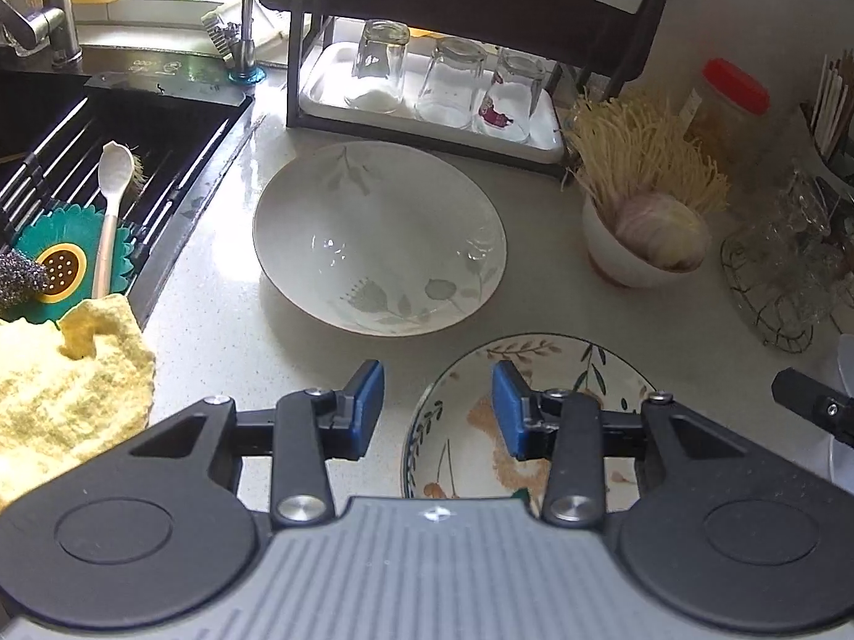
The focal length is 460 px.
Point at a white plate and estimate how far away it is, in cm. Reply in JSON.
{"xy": [373, 237], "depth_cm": 35.8}
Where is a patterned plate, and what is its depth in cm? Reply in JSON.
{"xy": [455, 448], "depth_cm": 25.8}
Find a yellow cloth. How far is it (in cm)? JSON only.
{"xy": [61, 409], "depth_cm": 20.8}
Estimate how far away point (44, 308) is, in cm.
31.7
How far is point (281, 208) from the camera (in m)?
0.33
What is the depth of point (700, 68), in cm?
47.9
